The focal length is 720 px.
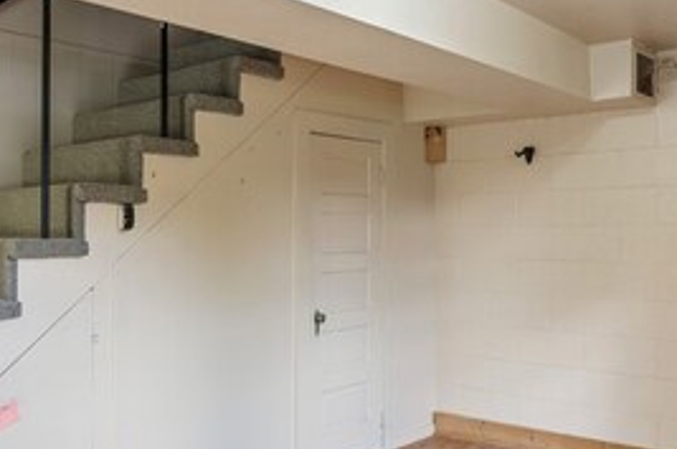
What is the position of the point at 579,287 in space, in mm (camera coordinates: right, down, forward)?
(1481, 387, 4276)

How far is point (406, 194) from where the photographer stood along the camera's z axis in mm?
4763

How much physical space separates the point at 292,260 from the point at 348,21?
1816 millimetres

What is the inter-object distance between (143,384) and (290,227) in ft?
3.78

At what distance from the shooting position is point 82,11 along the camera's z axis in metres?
3.91

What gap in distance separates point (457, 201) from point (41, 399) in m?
2.92

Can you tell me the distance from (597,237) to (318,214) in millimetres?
1678

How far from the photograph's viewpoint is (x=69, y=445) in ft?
9.90

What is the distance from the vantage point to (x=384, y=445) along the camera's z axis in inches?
178

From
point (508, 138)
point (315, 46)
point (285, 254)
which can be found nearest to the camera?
point (315, 46)

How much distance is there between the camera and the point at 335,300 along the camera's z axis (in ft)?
13.9

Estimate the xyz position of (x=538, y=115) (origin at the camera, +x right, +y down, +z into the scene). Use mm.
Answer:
(1258, -677, 4383)

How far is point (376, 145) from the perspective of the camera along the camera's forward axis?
14.8 ft

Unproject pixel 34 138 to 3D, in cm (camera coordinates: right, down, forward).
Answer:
(-153, -44, 375)

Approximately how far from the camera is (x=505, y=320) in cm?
461

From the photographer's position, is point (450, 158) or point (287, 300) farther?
point (450, 158)

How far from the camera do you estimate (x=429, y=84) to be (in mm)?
3433

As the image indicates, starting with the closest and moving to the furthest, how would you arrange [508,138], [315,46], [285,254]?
[315,46]
[285,254]
[508,138]

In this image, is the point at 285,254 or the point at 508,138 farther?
the point at 508,138

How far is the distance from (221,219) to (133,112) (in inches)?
26.7

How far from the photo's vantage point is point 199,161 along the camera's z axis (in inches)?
137

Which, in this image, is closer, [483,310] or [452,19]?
[452,19]

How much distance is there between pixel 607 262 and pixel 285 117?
207cm
